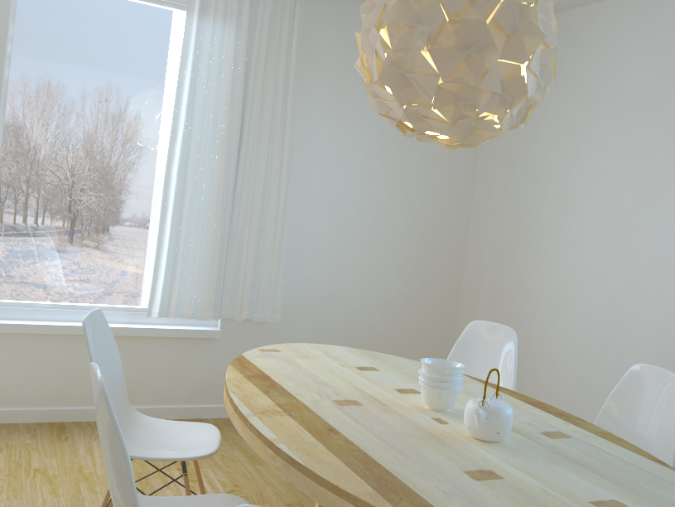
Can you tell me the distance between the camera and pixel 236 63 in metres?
4.25

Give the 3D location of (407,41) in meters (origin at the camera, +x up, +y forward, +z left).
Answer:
(0.60, 2.03, -0.19)

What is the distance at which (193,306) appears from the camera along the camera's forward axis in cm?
423

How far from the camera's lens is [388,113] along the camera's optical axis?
2254 millimetres

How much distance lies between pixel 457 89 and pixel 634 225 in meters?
2.12

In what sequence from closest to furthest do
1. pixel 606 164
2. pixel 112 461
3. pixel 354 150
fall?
pixel 112 461, pixel 606 164, pixel 354 150

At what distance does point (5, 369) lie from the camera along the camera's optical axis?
3993 mm

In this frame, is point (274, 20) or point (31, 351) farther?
point (274, 20)

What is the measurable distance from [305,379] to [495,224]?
2.53m

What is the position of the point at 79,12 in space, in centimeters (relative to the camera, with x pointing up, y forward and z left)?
(132, 402, 140)

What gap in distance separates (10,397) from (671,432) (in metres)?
3.27

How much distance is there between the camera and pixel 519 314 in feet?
14.9

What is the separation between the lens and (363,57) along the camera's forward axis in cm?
225

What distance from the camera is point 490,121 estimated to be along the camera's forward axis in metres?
2.10

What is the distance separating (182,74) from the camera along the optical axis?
4172mm

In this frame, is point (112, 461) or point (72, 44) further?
point (72, 44)

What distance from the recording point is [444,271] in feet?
16.6

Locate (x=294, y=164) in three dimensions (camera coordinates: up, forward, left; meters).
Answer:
(0.55, 4.53, 0.26)

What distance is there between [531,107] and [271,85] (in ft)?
7.99

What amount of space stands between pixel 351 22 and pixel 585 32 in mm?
1428

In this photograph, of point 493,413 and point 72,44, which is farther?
point 72,44

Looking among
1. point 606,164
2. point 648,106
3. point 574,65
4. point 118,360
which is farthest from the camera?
point 574,65

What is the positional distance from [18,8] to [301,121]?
64.9 inches
